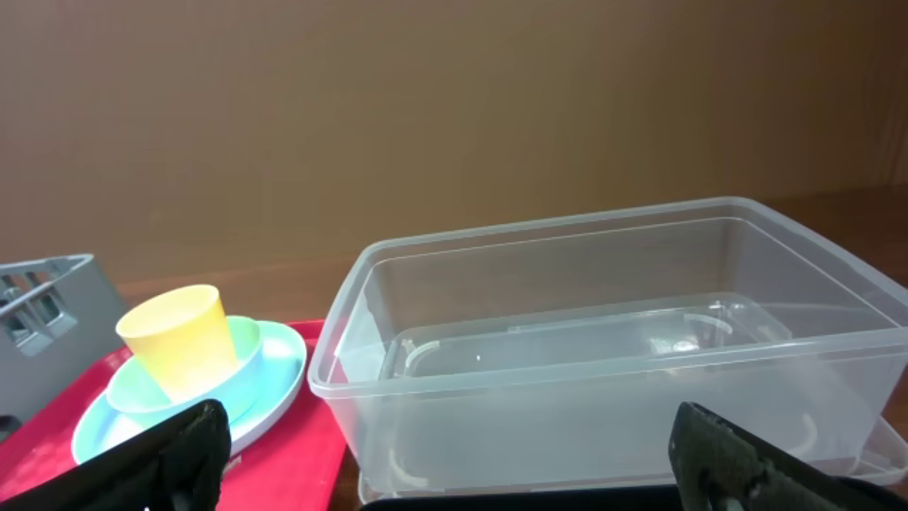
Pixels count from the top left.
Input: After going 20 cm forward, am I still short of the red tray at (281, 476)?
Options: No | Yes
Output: No
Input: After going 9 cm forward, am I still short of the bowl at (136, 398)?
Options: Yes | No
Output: Yes
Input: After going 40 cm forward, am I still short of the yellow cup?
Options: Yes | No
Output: No
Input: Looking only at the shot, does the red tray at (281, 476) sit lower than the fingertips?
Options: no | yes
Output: yes
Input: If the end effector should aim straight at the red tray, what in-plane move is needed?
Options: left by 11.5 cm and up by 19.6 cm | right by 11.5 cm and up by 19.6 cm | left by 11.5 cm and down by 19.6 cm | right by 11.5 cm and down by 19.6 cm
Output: left by 11.5 cm and down by 19.6 cm
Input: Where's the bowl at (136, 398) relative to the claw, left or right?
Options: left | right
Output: left
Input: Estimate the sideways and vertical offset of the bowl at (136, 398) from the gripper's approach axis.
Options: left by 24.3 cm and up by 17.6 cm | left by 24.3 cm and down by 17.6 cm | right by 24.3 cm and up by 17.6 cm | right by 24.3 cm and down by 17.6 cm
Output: left by 24.3 cm and down by 17.6 cm
